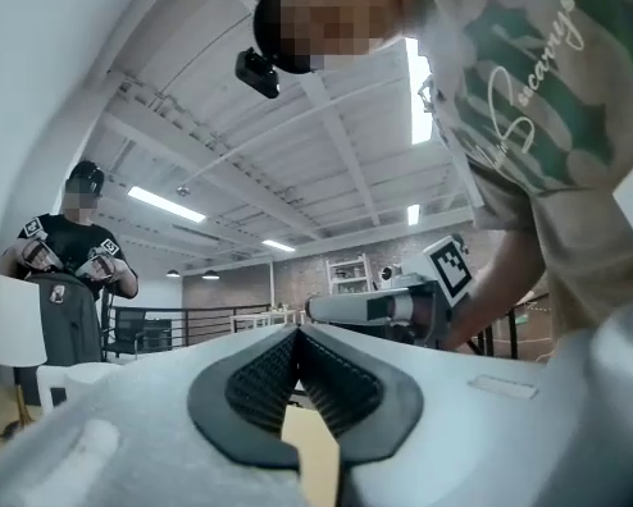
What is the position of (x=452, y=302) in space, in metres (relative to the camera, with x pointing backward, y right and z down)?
(-0.190, 0.148, 0.055)

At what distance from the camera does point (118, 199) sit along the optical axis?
234.1cm

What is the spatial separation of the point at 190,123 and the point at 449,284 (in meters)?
2.60

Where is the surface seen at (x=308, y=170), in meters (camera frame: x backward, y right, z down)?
(-2.908, -0.116, -1.317)

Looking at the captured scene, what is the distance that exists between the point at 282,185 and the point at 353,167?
1341 mm

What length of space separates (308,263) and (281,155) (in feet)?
11.68

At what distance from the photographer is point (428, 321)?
0.19 meters

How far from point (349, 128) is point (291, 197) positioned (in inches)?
74.38

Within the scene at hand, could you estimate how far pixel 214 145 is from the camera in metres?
2.05

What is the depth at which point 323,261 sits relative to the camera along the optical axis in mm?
5516

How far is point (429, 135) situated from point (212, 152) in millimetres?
2524

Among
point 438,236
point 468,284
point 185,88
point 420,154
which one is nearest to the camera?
point 468,284

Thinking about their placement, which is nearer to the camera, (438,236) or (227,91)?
(227,91)

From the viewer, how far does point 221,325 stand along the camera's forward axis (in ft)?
17.09

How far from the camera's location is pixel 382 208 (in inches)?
172.67

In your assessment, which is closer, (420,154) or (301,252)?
(420,154)

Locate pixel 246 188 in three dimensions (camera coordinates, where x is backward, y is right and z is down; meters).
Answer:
(-2.718, -1.060, -0.985)

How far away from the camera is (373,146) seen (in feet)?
8.13

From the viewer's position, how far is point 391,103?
1.77 m

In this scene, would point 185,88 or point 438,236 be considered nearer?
point 185,88

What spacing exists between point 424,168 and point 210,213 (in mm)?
4469

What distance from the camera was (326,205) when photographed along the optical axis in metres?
4.18

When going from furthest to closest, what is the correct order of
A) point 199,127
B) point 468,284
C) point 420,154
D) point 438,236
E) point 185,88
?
point 438,236
point 420,154
point 199,127
point 185,88
point 468,284
